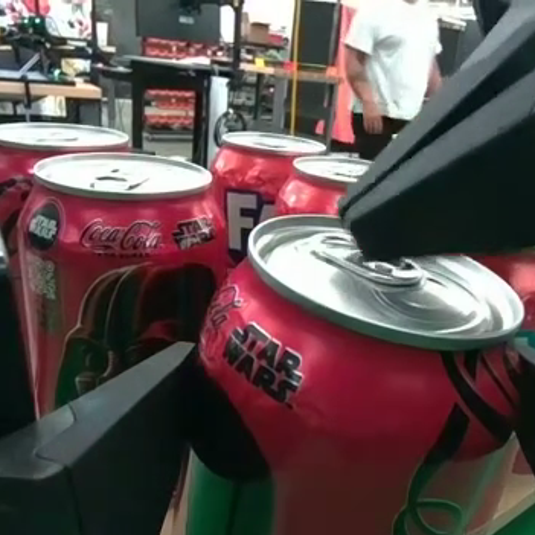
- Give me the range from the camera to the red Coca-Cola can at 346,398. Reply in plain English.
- Estimated at 7.7 cm.
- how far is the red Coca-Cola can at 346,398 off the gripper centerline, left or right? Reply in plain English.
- That's 0.4 cm to the left.
